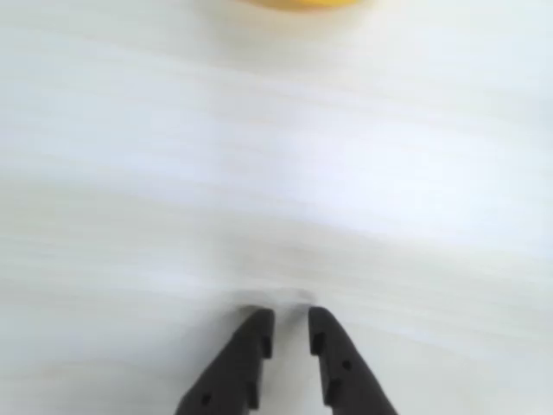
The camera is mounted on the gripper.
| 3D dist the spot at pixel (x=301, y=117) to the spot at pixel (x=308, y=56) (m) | 0.025 |
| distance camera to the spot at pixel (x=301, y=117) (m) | 0.123 |
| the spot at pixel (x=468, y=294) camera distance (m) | 0.125 |
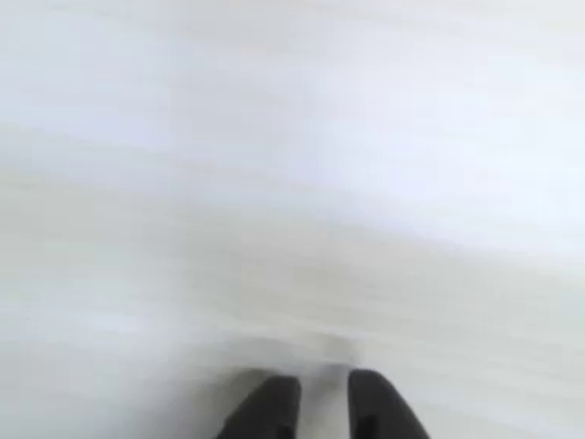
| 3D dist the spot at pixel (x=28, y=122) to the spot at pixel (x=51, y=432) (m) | 0.071 |
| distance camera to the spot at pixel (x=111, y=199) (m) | 0.119 |
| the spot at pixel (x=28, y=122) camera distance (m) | 0.117 |
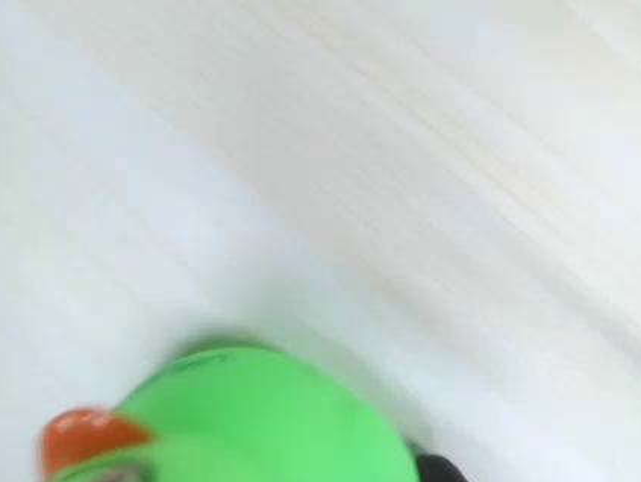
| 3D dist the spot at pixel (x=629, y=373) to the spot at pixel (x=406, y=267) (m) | 0.053 |
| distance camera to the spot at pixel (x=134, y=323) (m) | 0.113 |
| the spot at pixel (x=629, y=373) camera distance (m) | 0.111 |
